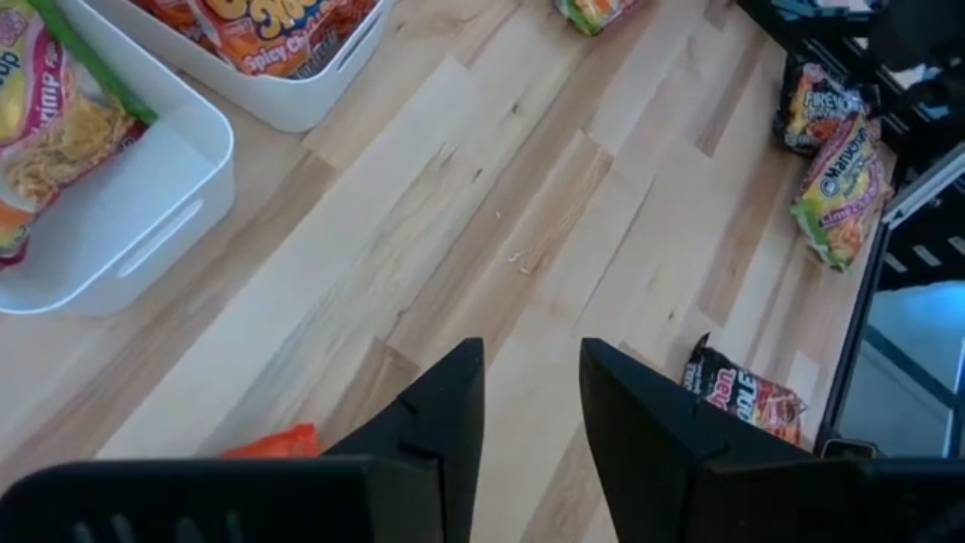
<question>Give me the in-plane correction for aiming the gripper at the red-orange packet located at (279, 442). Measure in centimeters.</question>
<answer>left: 13.7, then down: 14.0</answer>
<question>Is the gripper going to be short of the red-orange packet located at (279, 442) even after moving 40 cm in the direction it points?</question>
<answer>no</answer>
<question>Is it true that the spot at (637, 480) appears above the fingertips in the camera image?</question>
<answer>no</answer>
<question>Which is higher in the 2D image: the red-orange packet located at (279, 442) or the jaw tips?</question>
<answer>the jaw tips</answer>
